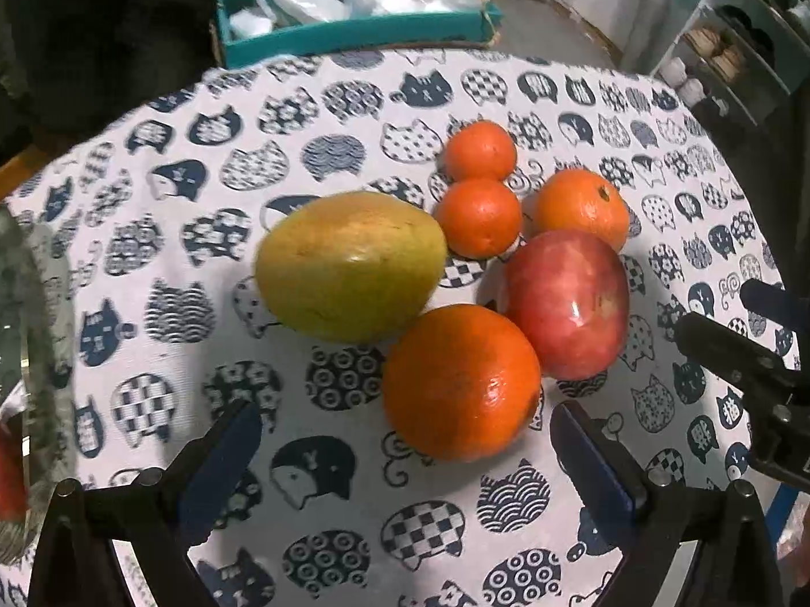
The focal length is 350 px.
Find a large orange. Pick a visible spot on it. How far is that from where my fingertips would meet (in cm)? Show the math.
Where the fingertips would meet: at (403, 392), depth ≈ 13.1 cm
Large orange: at (461, 381), depth ≈ 12.2 cm
Forward = object depth - fingertip depth = 12.2 - 13.1 = -0.9 cm
Right of the fingertips ≈ 2.1 cm
Down from the fingertips ≈ -0.6 cm
Straight-line distance = √(forward² + right² + down²) = √((-0.9)² + 2.1² + (-0.6)²) = 2.4 cm
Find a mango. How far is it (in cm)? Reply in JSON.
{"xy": [349, 266], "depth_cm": 11.9}
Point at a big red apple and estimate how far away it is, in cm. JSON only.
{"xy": [567, 304], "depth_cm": 13.5}
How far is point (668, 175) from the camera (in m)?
0.255
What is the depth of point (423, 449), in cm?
13.0
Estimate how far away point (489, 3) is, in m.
0.324
